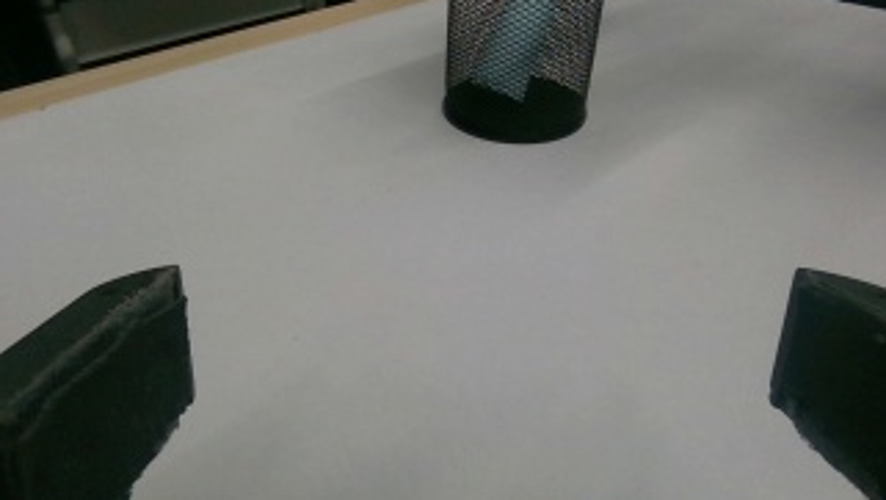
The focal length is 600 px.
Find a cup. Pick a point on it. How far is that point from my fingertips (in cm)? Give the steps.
Where the fingertips would meet: pixel (482, 283), depth ~ 11.2 cm
Cup: pixel (520, 48), depth ~ 29.3 cm
Forward = object depth - fingertip depth = 29.3 - 11.2 = 18.1 cm
Right of the fingertips ~ 3.6 cm
Down from the fingertips ~ -10.4 cm
Straight-line distance = sqrt(forward**2 + right**2 + down**2) = sqrt(18.1**2 + 3.6**2 + (-10.4)**2) = 21.2 cm
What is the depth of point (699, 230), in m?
0.264
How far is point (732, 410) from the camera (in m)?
0.189
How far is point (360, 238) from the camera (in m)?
0.255
